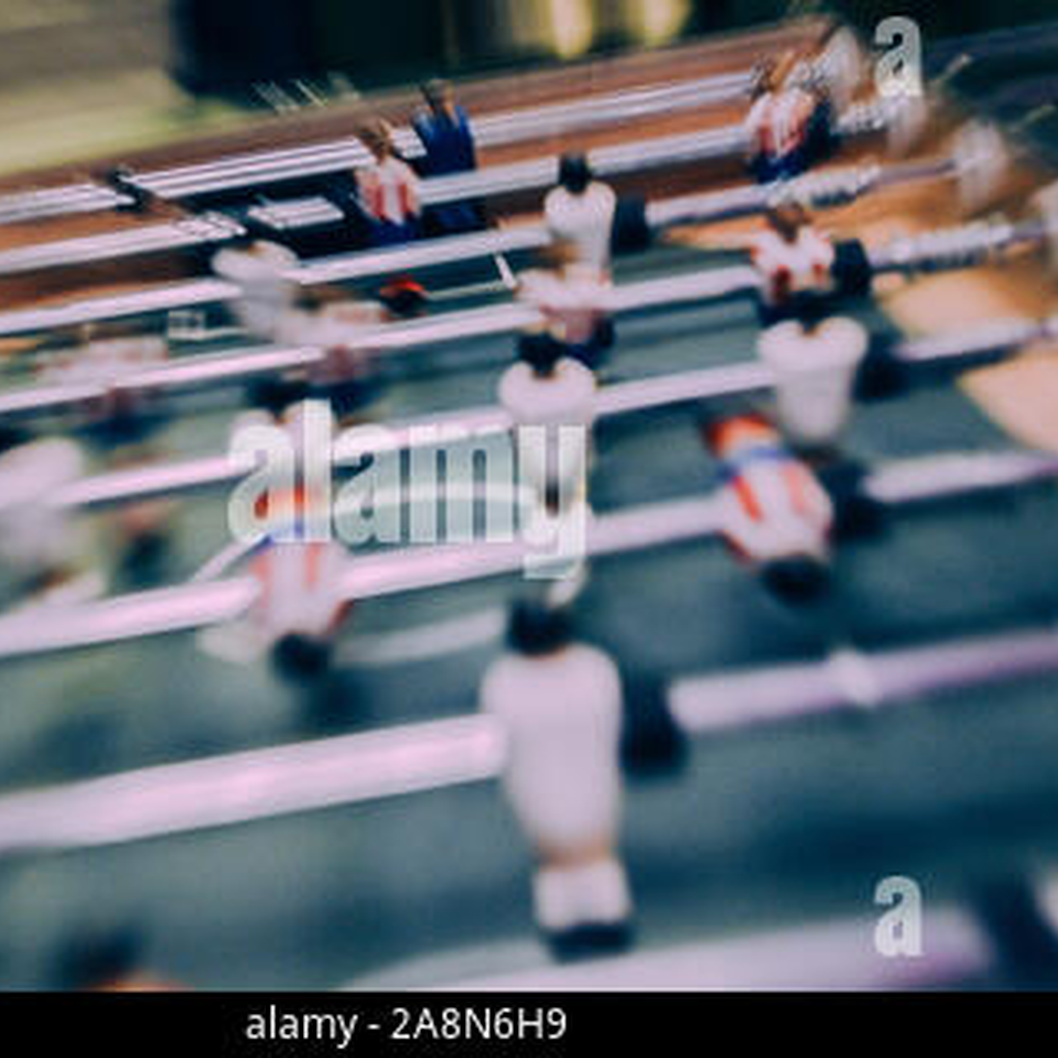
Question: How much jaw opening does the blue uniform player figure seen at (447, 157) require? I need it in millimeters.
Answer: About 33 millimeters.

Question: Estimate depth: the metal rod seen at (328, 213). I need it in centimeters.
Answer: Its depth is about 55.0 centimeters.

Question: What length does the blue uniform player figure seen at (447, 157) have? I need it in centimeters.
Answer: Roughly 9.4 centimeters.

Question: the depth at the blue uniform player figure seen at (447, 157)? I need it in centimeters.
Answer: Maybe 55.0 centimeters.

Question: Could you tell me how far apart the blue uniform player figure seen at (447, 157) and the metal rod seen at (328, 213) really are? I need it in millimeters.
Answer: They're about 81 millimeters apart.

